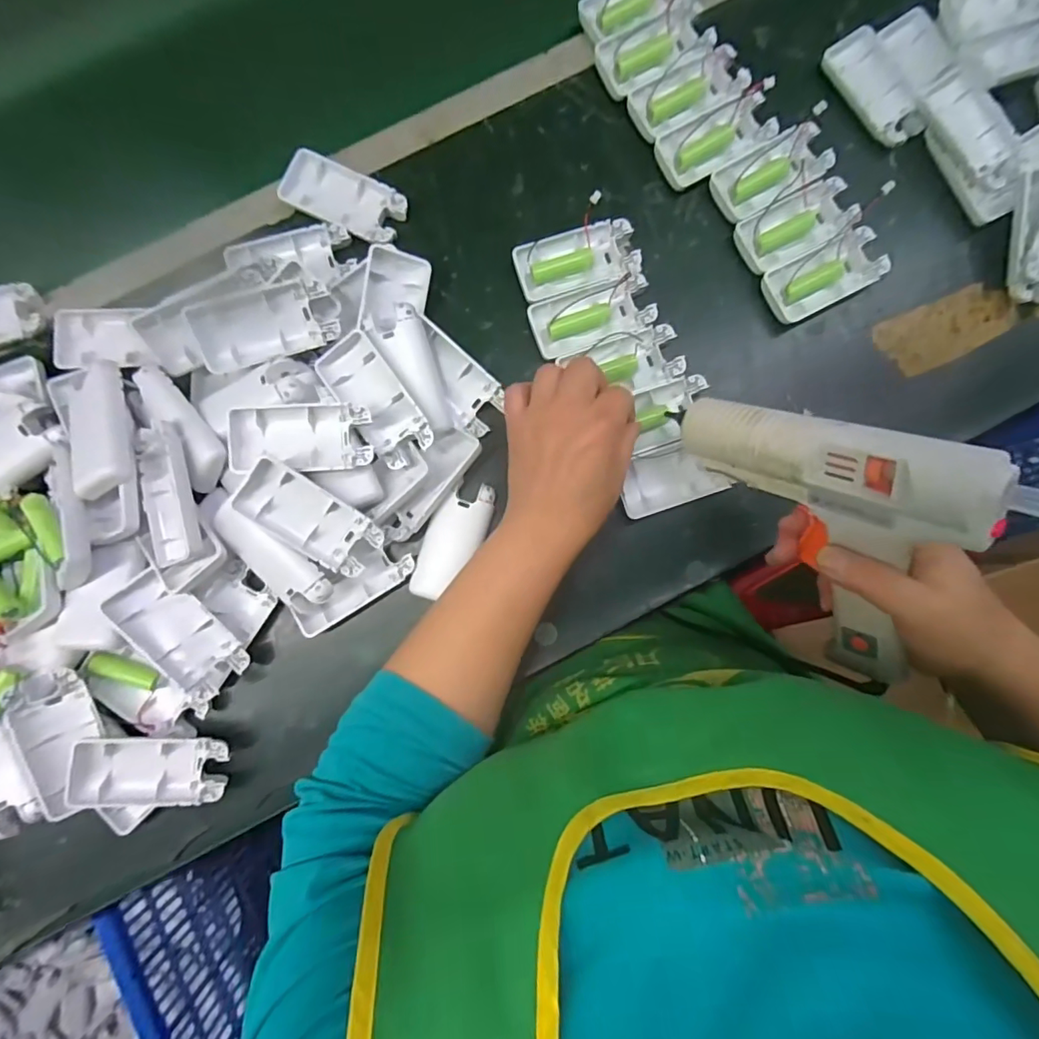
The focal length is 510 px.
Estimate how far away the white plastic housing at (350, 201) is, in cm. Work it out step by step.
Endpoints: (287, 167), (404, 221)
Actual size ≈ 10.1 cm
Size in pixels = √((404 − 287)² + (221 − 167)²) = 129 px
Depth = focal length × actual size ÷ size in pixels = 510 × 10.1 ÷ 129 = 39.9 cm
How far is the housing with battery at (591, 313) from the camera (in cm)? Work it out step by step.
Endpoints: (536, 343), (655, 305)
Actual size ≈ 9.7 cm
Size in pixels = √((655 − 536)² + (343 − 305)²) = 125 px
Depth = focal length × actual size ÷ size in pixels = 510 × 9.7 ÷ 125 = 39.6 cm
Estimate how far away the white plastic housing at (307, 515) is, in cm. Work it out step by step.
Endpoints: (253, 466), (377, 546)
Actual size ≈ 10.1 cm
Size in pixels = √((377 − 253)² + (546 − 466)²) = 148 px
Depth = focal length × actual size ÷ size in pixels = 510 × 10.1 ÷ 148 = 34.8 cm
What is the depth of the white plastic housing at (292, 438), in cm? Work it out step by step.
Endpoints: (228, 450), (372, 447)
Actual size ≈ 10.0 cm
Size in pixels = √((372 − 228)² + (450 − 447)²) = 144 px
Depth = focal length × actual size ÷ size in pixels = 510 × 10.0 ÷ 144 = 35.4 cm
